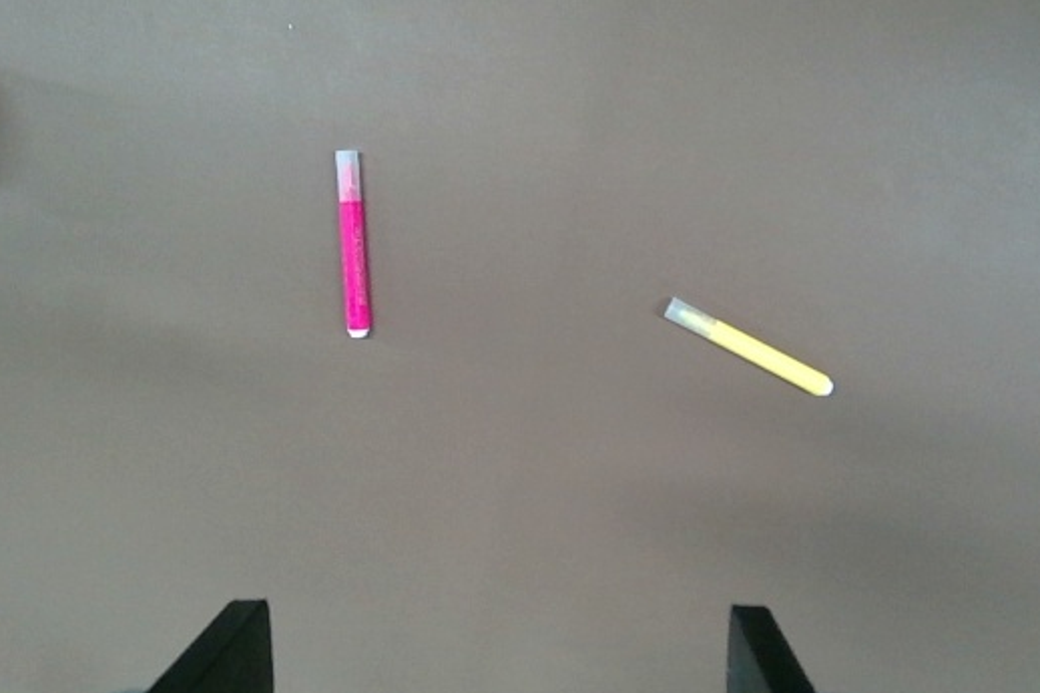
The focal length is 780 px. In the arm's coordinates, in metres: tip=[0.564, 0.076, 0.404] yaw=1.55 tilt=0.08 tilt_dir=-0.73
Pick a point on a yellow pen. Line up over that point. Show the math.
Yellow pen: pixel (691, 318)
Where the gripper would land: (570, 323)
Offset right in the image ≈ 0.087 m
Offset up in the image ≈ 0.004 m
Image right, in the arm's axes = (cos(yaw), sin(yaw)) = (cos(1.55), sin(1.55)) = (0.021, 1.000)
Image up, in the arm's axes = (-sin(yaw), cos(yaw)) = (-1.000, 0.021)
Move = offset right × image right + offset up × image up = 0.087 × (0.021, 1.000) + 0.004 × (-1.000, 0.021) = (-0.002, 0.087) m
Goal = tip + move = (0.564, 0.076) + (-0.002, 0.087) = (0.562, 0.163) m
Distance to move = √((-0.002)² + 0.087²) = 0.087 m
Lined up already (within 0.02 m)? 0.087 ≥ 0.02, so no
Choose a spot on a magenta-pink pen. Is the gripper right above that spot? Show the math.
Magenta-pink pen: pixel (348, 157)
Where the gripper would land: (570, 323)
Offset right in the image ≈ -0.153 m
Offset up in the image ≈ 0.120 m
Image right, in the arm's axes = (cos(yaw), sin(yaw)) = (cos(1.55), sin(1.55)) = (0.021, 1.000)
Image up, in the arm's axes = (-sin(yaw), cos(yaw)) = (-1.000, 0.021)
Move = offset right × image right + offset up × image up = -0.153 × (0.021, 1.000) + 0.120 × (-1.000, 0.021) = (-0.123, -0.150) m
Goal = tip + move = (0.564, 0.076) + (-0.123, -0.150) = (0.441, -0.074) m
Distance to move = √((-0.123)² + (-0.150)²) = 0.194 m
Lined up (within 0.02 m)? 0.194 ≥ 0.02, so no
